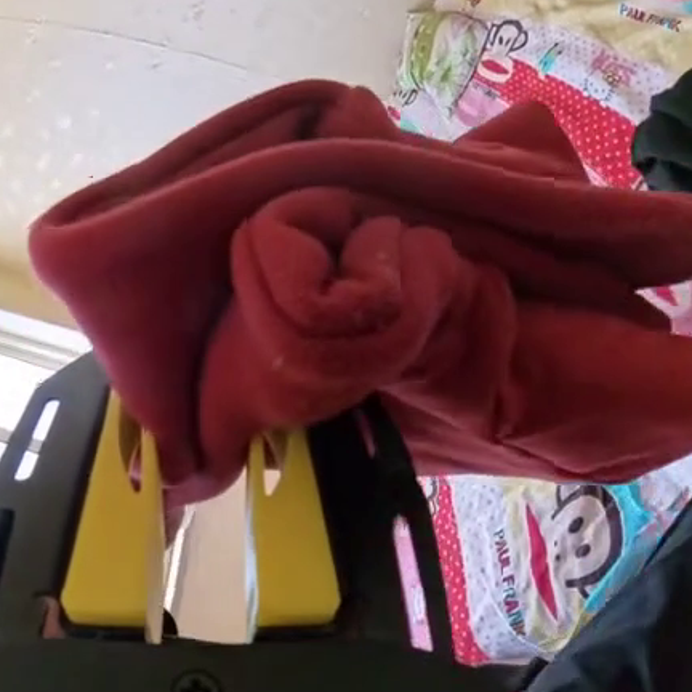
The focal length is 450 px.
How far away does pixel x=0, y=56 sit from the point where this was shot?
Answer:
approximately 1150 mm
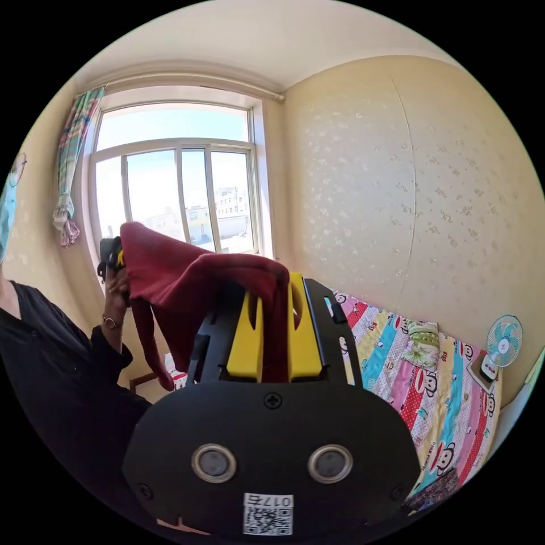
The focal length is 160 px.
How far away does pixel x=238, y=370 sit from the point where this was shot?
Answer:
approximately 60 mm
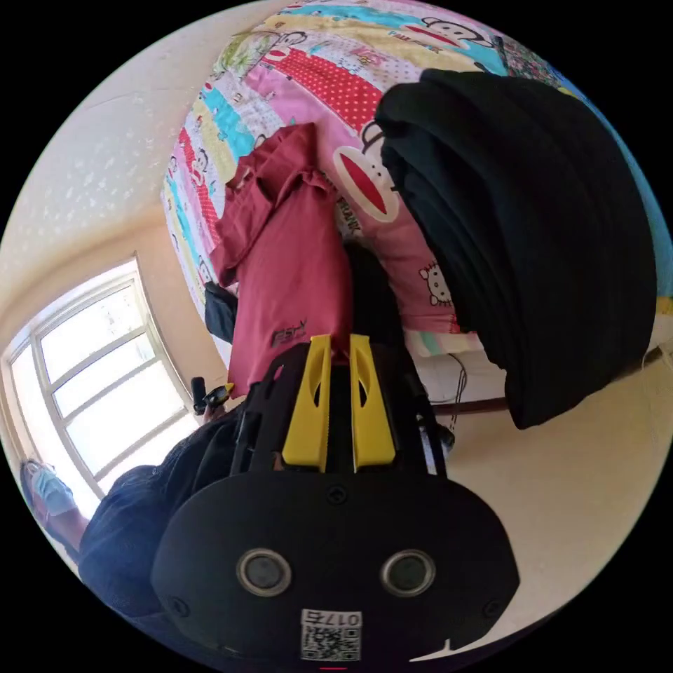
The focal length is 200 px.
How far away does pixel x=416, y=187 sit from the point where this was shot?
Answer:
approximately 168 mm
